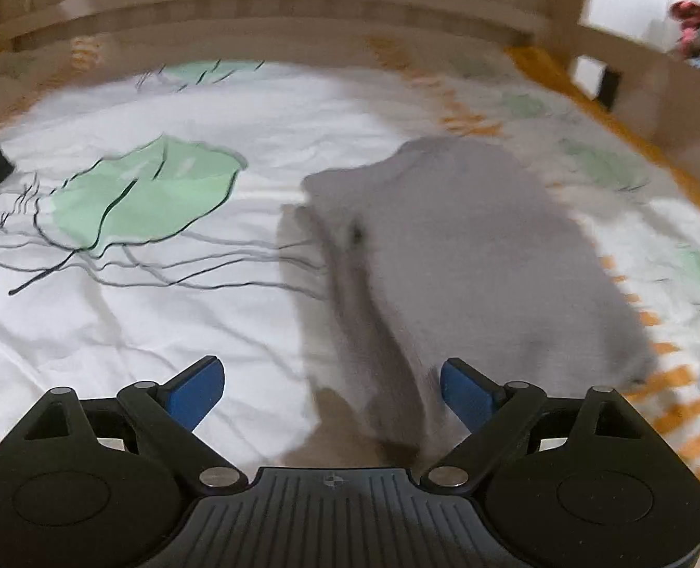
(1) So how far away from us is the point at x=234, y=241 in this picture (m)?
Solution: 0.291
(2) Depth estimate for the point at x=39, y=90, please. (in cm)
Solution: 58.3
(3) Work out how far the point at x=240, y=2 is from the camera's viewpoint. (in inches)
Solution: 32.9
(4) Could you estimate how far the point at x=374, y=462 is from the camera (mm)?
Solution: 166
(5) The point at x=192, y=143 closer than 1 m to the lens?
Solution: Yep.
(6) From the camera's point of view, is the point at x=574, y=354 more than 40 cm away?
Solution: Nope.
